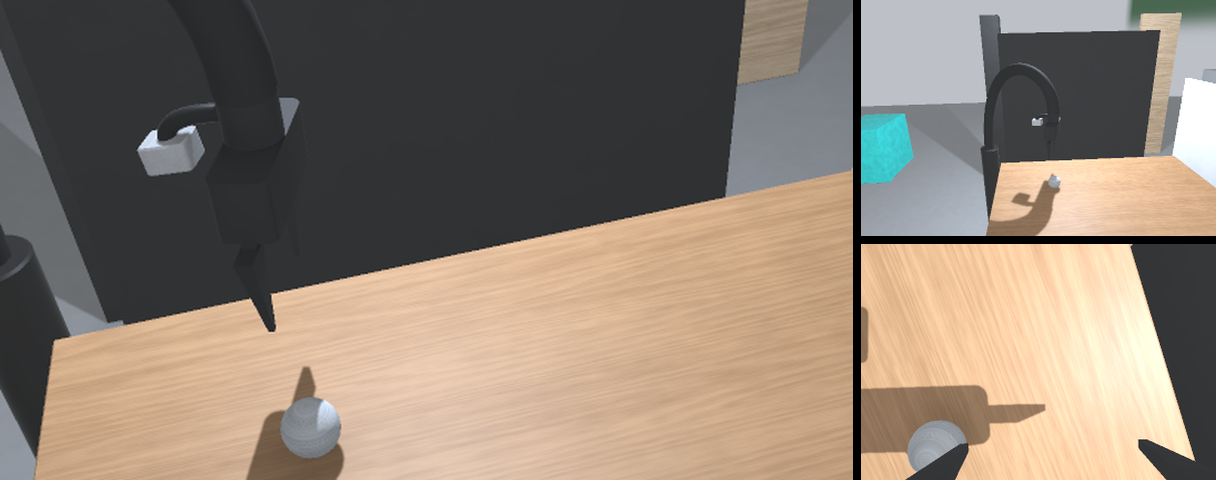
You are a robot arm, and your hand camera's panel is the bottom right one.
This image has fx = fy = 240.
(1) How far does the hand need to go straight ahead to be even with the ball in centimeters? Leave out the unit.
Solution: 4.5
(2) Give the horizontal offset in the image from the fingertips to the ball. Answer in centimeters. Leave out the unit. Use signs: + is right.
Solution: -8.6
